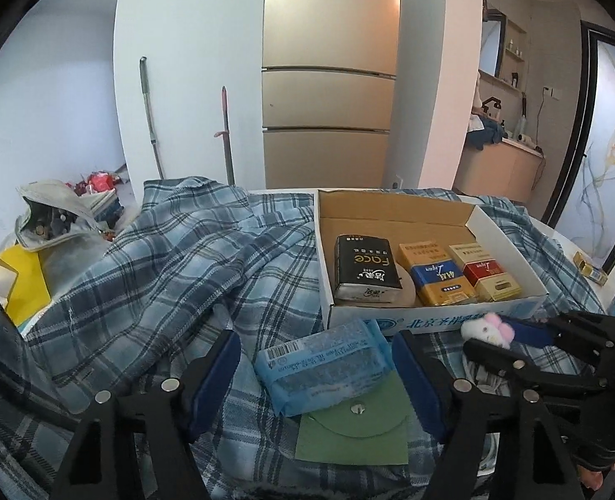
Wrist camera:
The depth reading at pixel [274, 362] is 14.0 cm.
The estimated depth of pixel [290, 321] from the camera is 20.5 cm.
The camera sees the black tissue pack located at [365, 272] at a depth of 19.2 cm.
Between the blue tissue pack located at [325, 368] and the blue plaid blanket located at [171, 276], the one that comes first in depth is the blue tissue pack.
